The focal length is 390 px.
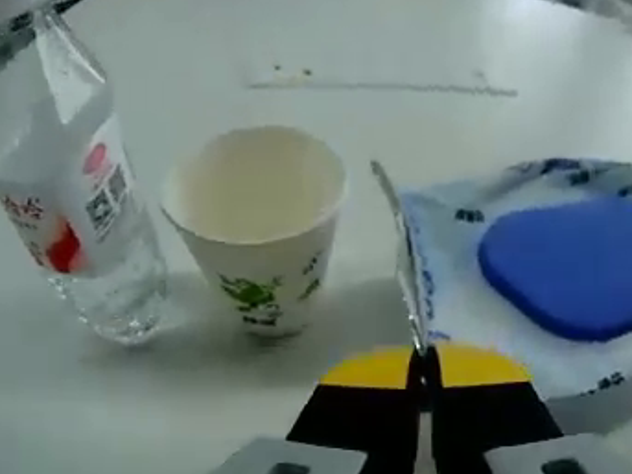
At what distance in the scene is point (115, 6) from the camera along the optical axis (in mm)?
569

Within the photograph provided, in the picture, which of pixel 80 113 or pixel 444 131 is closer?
pixel 80 113

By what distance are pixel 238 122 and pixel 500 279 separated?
0.814 ft

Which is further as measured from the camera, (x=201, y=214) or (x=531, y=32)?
(x=531, y=32)

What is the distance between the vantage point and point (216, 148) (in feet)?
0.539

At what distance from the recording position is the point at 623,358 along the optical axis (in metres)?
0.120

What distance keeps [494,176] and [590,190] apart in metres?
0.061

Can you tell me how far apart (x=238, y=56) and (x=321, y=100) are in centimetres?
13.9

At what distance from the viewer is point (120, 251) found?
14.4cm

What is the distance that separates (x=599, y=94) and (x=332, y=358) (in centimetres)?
49.1

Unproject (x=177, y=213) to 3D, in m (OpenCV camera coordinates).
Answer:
(-0.053, -0.007, 0.143)

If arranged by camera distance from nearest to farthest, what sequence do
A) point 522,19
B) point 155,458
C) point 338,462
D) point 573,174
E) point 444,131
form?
point 338,462, point 155,458, point 573,174, point 444,131, point 522,19

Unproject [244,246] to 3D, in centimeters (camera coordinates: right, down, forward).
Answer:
(-2.4, 0.3, 12.9)

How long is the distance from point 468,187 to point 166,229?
0.595 ft

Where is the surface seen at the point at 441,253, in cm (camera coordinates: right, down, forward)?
(5.0, 0.7, 15.2)

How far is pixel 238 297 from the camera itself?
0.530 feet

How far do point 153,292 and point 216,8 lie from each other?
0.520 meters

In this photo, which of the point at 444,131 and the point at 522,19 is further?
the point at 522,19

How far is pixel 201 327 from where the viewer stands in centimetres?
19.6

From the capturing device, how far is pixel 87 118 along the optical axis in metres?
0.114

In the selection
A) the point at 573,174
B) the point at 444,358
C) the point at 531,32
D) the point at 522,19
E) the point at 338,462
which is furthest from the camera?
the point at 522,19

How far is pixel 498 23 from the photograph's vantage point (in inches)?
22.11

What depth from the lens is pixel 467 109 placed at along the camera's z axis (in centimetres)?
34.2
